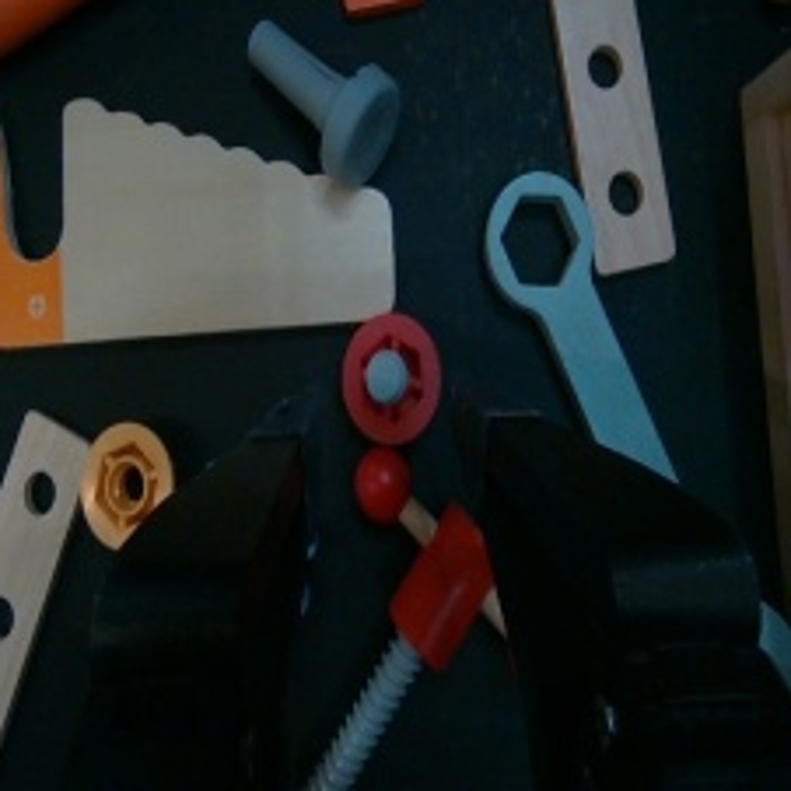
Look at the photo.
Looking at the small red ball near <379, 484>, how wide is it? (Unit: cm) 1.7 centimeters.
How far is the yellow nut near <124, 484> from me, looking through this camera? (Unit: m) 0.195 meters.
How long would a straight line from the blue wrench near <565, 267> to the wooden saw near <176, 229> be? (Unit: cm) 14.0 centimeters.
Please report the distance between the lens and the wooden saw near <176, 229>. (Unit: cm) 20.0 centimeters.
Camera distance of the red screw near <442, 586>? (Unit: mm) 175 millimeters.
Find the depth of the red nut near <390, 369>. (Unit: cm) 16.3 centimeters.
